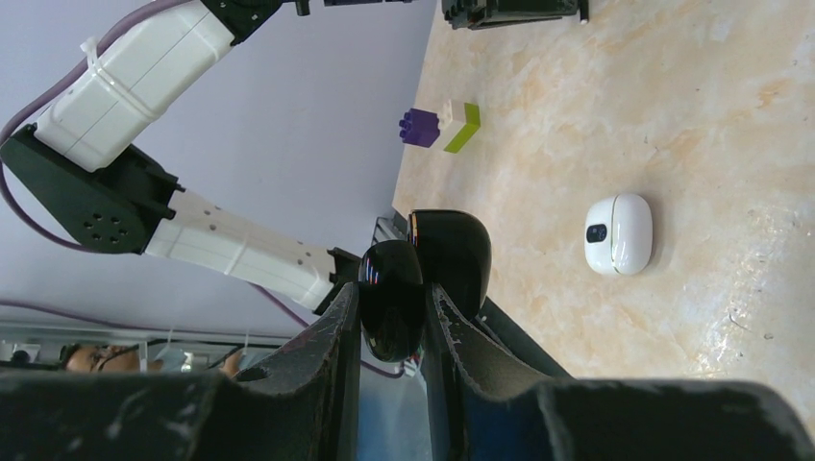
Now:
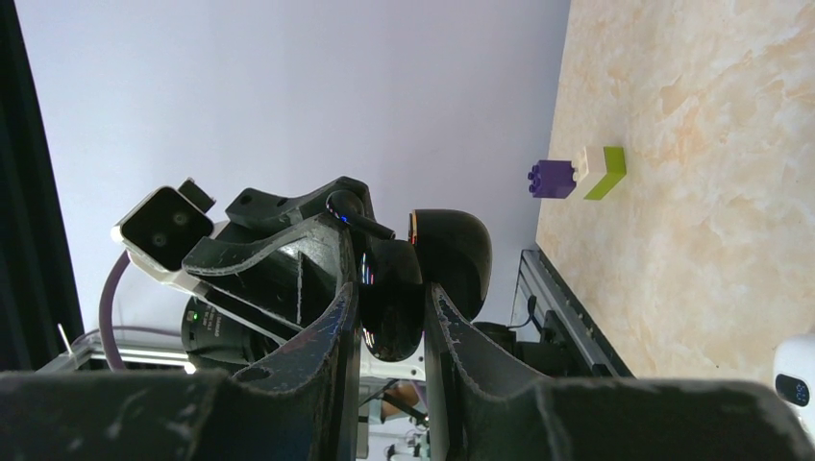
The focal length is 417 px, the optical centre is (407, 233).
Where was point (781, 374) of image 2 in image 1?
[589, 227]
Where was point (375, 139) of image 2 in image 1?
[241, 85]
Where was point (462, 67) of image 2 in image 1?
[338, 31]
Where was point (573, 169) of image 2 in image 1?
[438, 120]
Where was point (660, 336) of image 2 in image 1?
[502, 247]
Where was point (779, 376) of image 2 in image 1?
[588, 230]
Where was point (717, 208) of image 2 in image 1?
[549, 136]
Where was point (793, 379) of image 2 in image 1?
[597, 226]
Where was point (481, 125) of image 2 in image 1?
[350, 90]
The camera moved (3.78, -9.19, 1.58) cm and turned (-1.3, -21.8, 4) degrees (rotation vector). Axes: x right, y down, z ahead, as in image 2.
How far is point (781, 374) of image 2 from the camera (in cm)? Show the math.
Same point in image 1: (589, 227)
Lens distortion: small
Without the rotation = (589, 227) rotated by (1.3, 21.8, -4) degrees = (828, 191)
Parallax in y = 191 - 374 = -183 px
Pixels from centre = 191 - 233 = -42 px
Depth = (focal length * move down - pixels from centre * move ahead) / parallax = (417 * (-9.19) - (-42) * 1.58) / (-183) = (-3832.23 - (-66.36)) / (-183) = -3765.87 / (-183) = 20.6 cm
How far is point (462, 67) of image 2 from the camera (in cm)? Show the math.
Same point in image 1: (338, 31)
Lens distortion: small
Without the rotation = (338, 31) rotated by (1.3, 21.8, -4) degrees = (484, 18)
Parallax in y = 18 - 67 = -49 px
Pixels from centre = 18 - 233 = -215 px
Depth = (focal length * move down - pixels from centre * move ahead) / parallax = (417 * (-9.19) - (-215) * 1.58) / (-49) = (-3832.23 - (-339.7)) / (-49) = -3492.53 / (-49) = 71.3 cm
